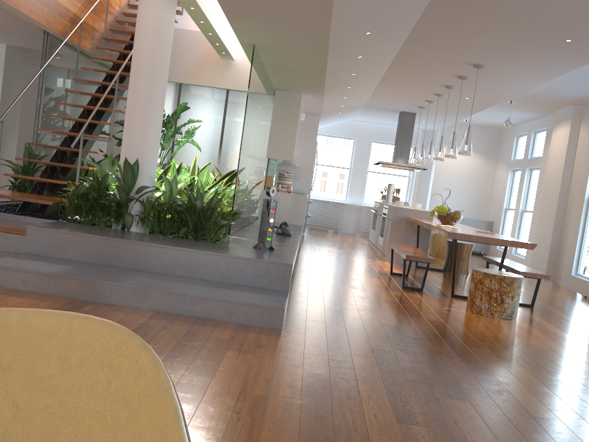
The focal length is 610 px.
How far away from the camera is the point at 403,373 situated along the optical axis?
3.48m

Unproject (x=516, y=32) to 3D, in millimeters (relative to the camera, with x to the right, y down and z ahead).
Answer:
(1916, -1629, 5366)

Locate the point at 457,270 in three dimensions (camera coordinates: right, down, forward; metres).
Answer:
(2.34, 0.71, 8.91)

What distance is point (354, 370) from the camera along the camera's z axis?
3.41 m

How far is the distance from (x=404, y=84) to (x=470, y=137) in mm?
1994

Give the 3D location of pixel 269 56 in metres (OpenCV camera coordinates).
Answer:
(-0.27, -1.74, 6.50)

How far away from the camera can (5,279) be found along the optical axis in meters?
4.13

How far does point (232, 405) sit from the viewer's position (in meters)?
2.63

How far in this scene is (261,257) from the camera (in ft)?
15.6

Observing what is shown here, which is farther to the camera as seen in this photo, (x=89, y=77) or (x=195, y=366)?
(x=89, y=77)

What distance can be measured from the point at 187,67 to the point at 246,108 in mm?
3884

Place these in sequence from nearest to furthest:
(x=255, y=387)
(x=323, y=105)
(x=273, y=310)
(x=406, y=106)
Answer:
(x=255, y=387) < (x=273, y=310) < (x=323, y=105) < (x=406, y=106)

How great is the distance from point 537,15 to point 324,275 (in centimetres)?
337

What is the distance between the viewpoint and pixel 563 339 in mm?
5138

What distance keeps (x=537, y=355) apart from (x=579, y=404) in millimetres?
1037

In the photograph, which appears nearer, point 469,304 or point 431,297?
point 469,304

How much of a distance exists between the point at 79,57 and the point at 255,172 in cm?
269

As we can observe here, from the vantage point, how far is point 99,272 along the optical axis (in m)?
4.36

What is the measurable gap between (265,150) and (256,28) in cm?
354

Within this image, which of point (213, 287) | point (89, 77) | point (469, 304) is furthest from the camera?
point (89, 77)

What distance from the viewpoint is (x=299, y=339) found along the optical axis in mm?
3898

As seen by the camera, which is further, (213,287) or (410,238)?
(410,238)

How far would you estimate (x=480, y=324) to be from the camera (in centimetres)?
532
